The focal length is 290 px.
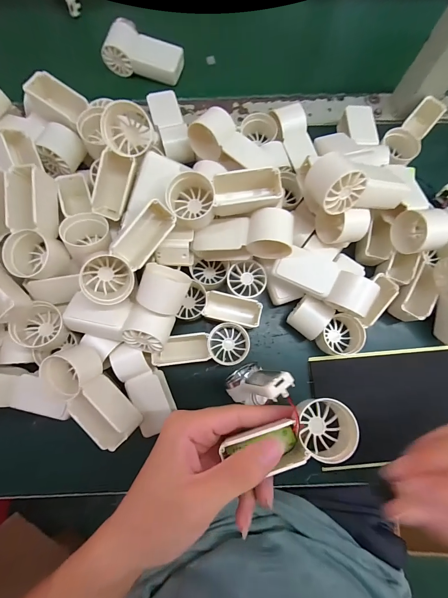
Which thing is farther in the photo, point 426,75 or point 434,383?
point 434,383

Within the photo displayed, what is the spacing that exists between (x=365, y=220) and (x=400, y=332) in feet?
0.420

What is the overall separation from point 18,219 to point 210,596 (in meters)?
0.392

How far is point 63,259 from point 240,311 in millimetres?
176

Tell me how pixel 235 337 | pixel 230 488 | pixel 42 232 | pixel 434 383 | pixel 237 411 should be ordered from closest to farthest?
pixel 230 488
pixel 237 411
pixel 42 232
pixel 235 337
pixel 434 383

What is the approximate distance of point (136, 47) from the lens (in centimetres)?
36.2

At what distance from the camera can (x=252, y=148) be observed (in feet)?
1.002

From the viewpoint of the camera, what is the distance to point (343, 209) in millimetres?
252

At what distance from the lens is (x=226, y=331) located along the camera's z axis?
1.009ft

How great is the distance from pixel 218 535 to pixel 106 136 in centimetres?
42.7

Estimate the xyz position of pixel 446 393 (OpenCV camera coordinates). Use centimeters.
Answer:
(26.7, 11.3, 35.2)

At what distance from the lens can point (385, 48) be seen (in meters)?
0.649

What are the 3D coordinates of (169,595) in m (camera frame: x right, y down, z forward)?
(-0.056, 0.309, 0.306)

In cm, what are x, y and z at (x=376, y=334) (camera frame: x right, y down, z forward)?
(16.6, 3.8, 31.8)

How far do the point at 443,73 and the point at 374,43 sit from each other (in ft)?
1.633

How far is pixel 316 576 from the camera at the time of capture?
285 millimetres

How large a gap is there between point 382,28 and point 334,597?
3.161ft

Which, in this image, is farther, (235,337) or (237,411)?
(235,337)

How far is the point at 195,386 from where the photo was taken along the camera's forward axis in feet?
0.991

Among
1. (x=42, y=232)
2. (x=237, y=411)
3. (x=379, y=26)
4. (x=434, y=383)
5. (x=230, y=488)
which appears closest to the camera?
(x=230, y=488)

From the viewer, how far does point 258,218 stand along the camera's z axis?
0.837 feet

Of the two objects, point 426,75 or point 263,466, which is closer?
point 263,466

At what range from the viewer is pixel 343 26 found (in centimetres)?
66.8
